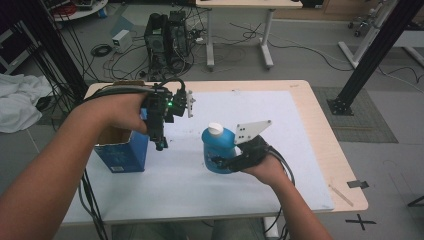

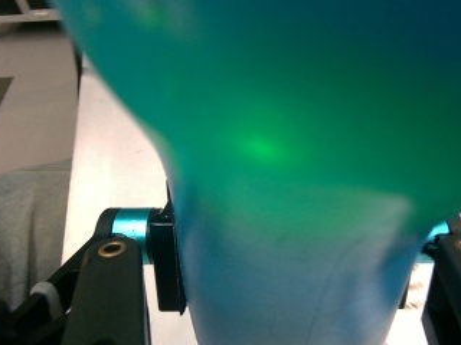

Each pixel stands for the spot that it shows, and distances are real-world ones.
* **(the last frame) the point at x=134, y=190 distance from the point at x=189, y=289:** 0.207 metres
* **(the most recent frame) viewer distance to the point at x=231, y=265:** 0.064 metres
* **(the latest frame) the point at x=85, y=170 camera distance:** 0.287 metres
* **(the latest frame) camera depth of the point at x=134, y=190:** 0.273 metres
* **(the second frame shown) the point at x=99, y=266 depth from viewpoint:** 0.065 metres
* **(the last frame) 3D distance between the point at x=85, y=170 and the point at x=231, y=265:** 0.260 metres
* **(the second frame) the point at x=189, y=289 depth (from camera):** 0.079 metres
